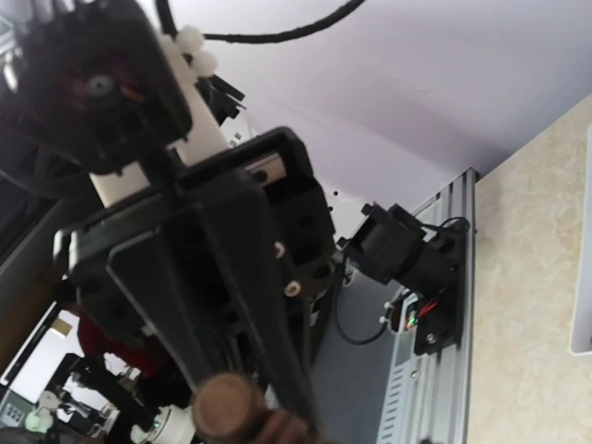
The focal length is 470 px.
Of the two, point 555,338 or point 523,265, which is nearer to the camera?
point 555,338

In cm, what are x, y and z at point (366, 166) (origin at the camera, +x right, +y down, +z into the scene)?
(11.8, -9.4, 79.1)

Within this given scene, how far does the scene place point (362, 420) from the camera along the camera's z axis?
1.855 ft

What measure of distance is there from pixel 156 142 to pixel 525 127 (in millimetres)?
633

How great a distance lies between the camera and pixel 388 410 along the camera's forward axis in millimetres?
534

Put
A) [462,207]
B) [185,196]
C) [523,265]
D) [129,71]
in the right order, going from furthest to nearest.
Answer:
[462,207], [523,265], [185,196], [129,71]

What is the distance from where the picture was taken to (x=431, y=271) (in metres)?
0.56

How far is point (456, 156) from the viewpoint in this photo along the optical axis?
2.337 ft

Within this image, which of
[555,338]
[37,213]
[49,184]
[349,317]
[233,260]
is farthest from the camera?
[37,213]

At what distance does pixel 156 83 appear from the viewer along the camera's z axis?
11.7cm

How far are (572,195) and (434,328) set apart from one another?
218mm

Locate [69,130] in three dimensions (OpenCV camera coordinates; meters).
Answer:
(-0.059, -0.024, 0.114)

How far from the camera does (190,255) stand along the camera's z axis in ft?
0.53

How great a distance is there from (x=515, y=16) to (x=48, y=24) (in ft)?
1.93

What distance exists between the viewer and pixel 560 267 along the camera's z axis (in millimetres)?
429

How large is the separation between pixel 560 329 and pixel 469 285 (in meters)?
0.17

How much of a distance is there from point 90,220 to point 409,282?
46.0 centimetres

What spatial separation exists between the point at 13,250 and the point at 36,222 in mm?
317

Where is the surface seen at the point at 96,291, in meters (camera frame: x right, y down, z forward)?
(-0.071, 0.025, 0.160)

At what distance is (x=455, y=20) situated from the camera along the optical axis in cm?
56.5

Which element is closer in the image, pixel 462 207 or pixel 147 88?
pixel 147 88

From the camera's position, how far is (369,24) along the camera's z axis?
0.61 metres
